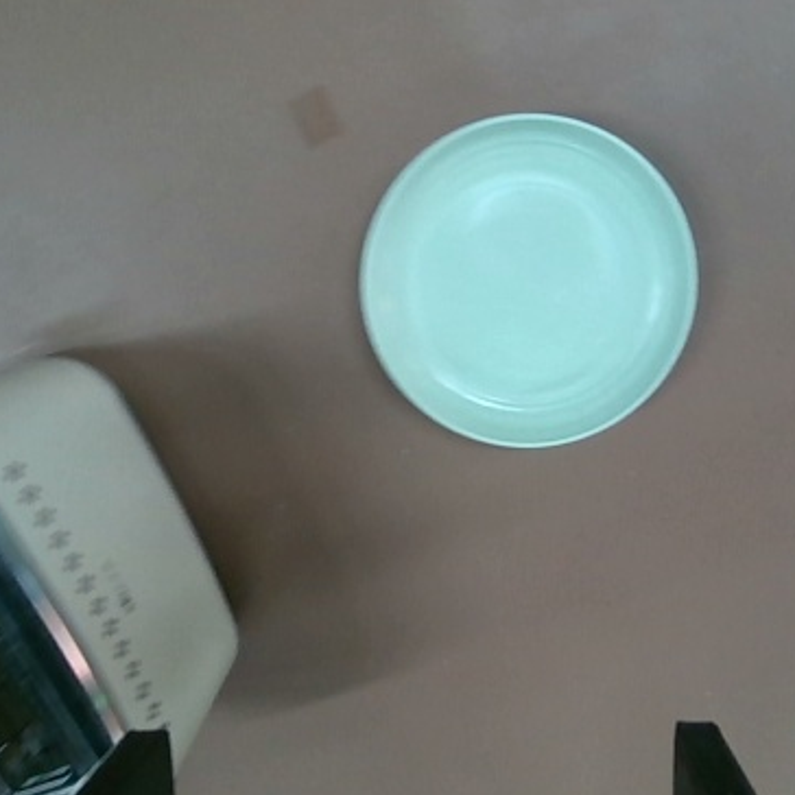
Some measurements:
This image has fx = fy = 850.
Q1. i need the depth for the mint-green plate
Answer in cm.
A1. 52.2 cm.

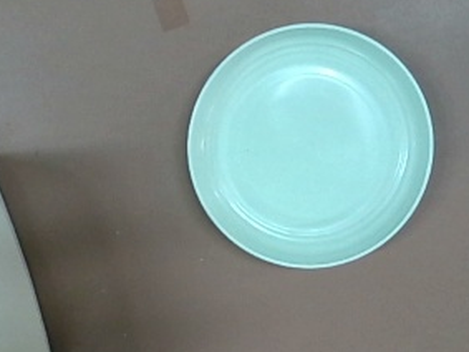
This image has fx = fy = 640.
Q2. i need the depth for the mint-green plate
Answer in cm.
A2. 53.8 cm.

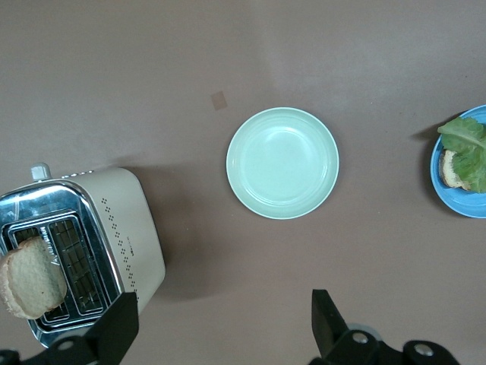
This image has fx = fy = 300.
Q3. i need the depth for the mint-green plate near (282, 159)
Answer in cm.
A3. 53.7 cm.

